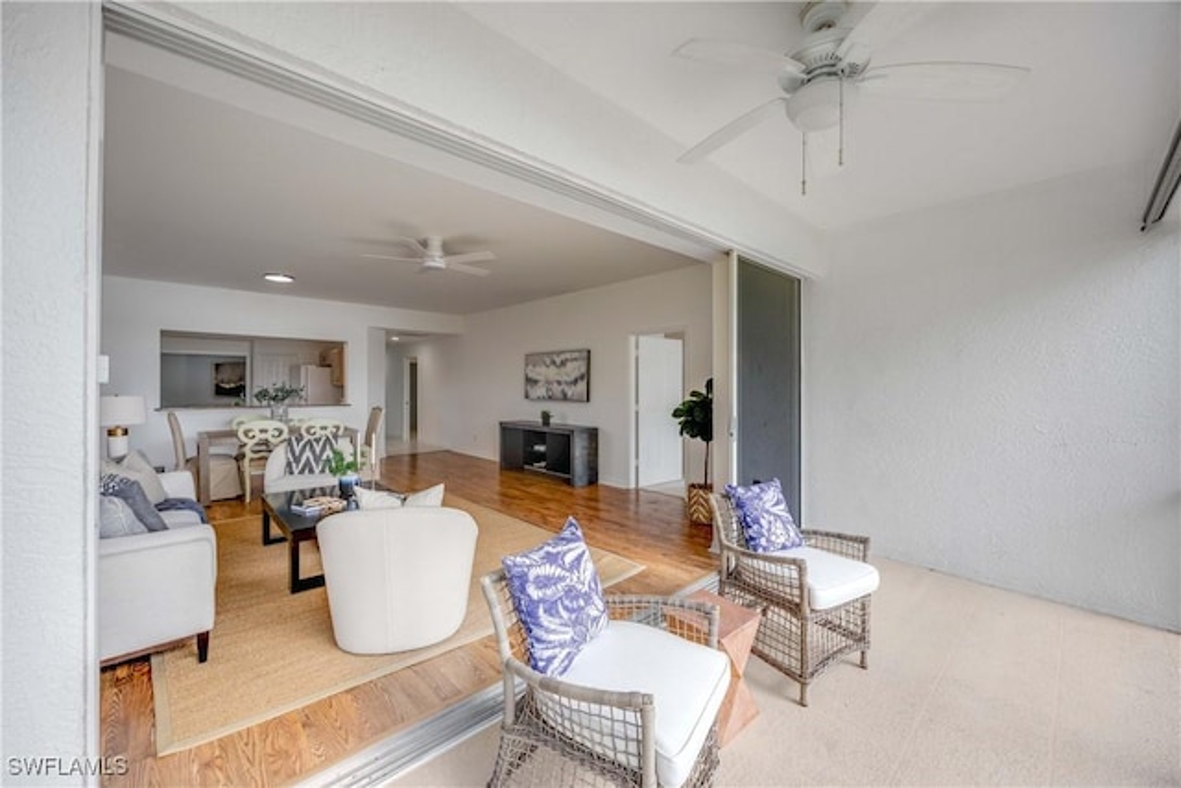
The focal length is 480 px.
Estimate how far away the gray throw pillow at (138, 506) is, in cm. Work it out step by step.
Endpoints: (100, 475), (168, 527)
Actual span ≈ 40.9 cm
Apparent span = √((168 − 100)² + (527 − 475)²) = 86 px
Distance = focal length × actual span ÷ apparent span = 480 × 40.9 ÷ 86 = 228.3 cm
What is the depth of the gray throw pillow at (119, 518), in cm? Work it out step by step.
Endpoints: (98, 530), (147, 530)
Actual span ≈ 21.3 cm
Apparent span = 147 − 98 = 49 px
Distance = focal length × actual span ÷ apparent span = 480 × 21.3 ÷ 49 = 208.7 cm
